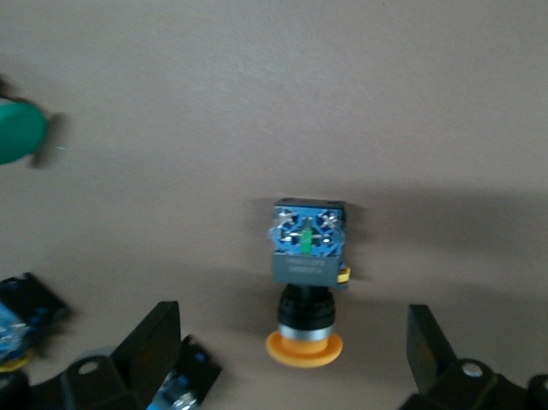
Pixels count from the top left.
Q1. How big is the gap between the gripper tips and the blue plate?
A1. This photo doesn't show any blue plate.

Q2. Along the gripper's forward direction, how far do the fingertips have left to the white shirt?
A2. I'd need a view that shows the white shirt, and this one doesn't.

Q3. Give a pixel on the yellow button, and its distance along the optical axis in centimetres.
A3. <305, 275>, 18.5 cm

